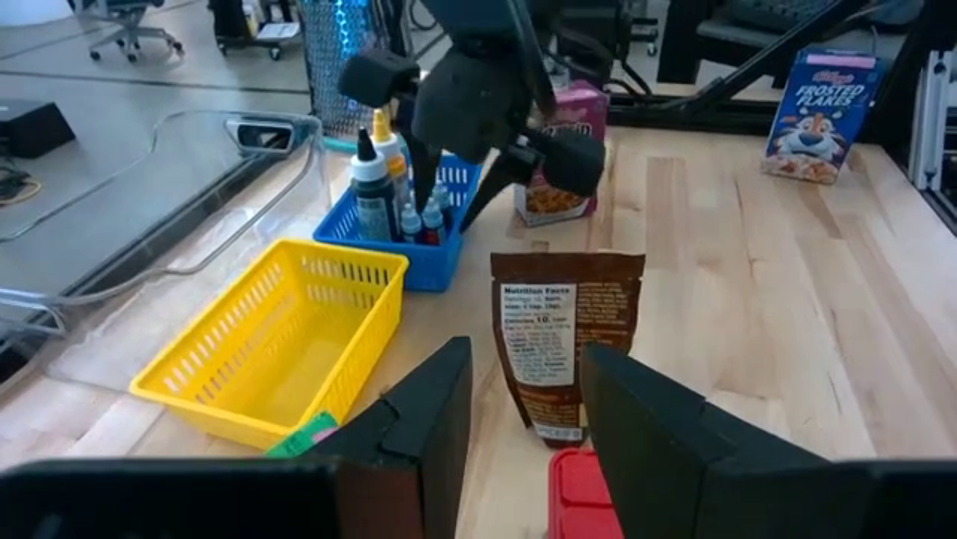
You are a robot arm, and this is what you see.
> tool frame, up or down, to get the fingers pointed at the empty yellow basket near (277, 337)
Down
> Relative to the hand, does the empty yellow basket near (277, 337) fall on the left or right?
Left
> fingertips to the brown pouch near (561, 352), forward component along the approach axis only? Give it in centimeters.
14.2 centimeters
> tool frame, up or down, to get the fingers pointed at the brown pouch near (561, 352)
Down
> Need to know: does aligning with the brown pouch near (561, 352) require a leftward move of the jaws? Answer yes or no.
No
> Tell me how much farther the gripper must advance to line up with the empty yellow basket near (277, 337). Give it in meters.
0.229 meters
